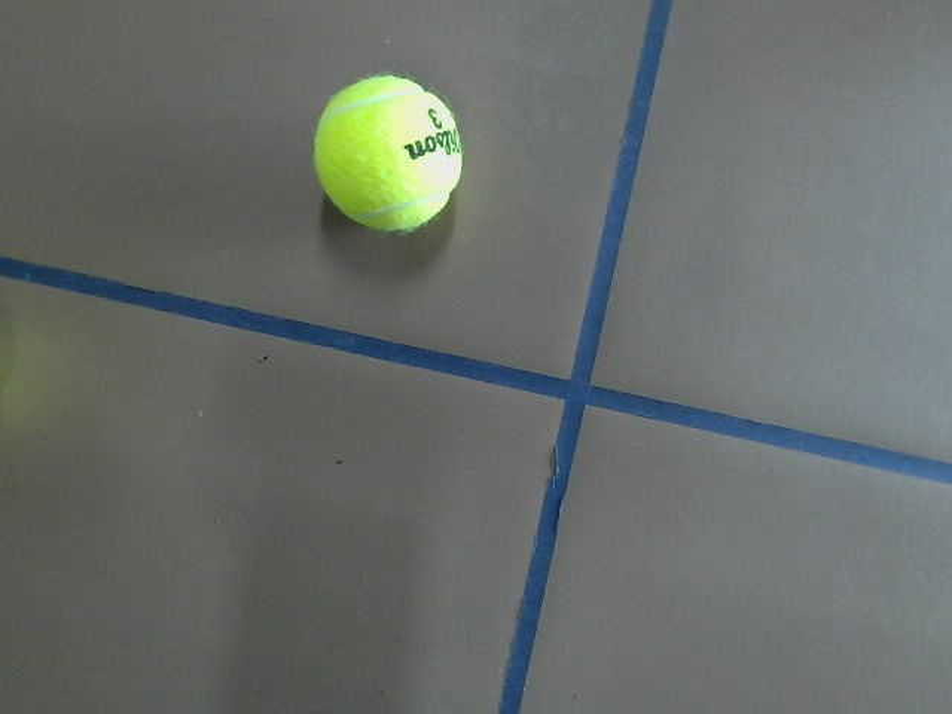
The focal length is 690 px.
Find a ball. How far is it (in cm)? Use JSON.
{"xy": [388, 148], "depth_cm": 29.1}
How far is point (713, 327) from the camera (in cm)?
34.9
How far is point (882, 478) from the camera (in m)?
0.344
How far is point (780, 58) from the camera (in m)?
0.356
